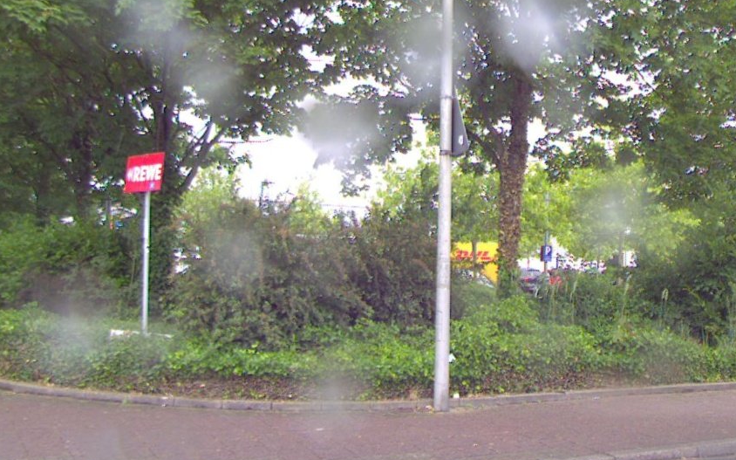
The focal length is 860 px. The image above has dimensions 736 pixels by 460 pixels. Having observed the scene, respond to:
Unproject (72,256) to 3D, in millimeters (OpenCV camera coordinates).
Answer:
(-4779, 411, 14199)

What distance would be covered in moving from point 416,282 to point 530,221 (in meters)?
22.0

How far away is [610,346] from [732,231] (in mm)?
4786

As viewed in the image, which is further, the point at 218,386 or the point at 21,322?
the point at 21,322

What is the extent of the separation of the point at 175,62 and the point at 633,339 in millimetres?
7612

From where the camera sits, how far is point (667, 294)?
13098 millimetres

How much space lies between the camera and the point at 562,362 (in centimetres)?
1009

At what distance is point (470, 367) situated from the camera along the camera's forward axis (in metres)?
9.44

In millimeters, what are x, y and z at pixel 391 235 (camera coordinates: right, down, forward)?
(325, 65, 11260)

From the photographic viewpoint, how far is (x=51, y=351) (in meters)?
9.52

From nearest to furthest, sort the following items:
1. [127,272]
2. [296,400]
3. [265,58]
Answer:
[296,400]
[265,58]
[127,272]

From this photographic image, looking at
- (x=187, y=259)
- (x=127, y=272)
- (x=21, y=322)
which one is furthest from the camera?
(x=127, y=272)

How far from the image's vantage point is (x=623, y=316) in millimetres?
10656

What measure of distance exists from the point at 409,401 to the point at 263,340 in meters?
1.89

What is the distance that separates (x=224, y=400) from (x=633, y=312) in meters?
6.46

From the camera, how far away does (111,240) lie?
48.2ft

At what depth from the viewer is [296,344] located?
952cm

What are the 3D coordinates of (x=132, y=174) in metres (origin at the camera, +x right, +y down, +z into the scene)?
(-2.60, -0.59, 9.67)

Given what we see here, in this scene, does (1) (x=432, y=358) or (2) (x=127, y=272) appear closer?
(1) (x=432, y=358)

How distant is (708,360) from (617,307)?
163 cm

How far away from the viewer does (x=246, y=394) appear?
886 cm

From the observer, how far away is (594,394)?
382 inches
